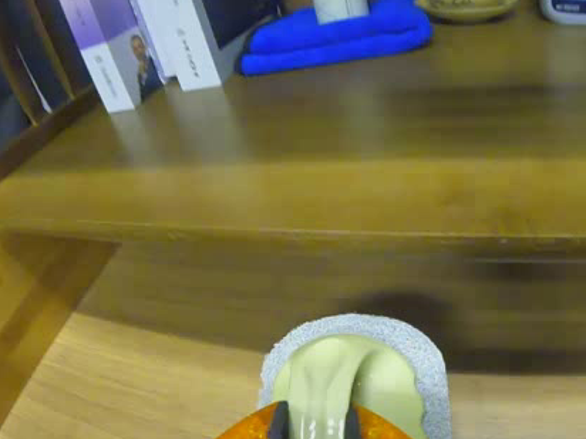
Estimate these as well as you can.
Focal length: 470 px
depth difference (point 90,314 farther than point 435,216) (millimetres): 161
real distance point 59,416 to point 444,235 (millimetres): 265
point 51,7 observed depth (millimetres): 318
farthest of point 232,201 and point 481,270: point 481,270
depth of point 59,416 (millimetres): 247
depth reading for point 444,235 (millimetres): 146
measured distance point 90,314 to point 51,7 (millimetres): 290
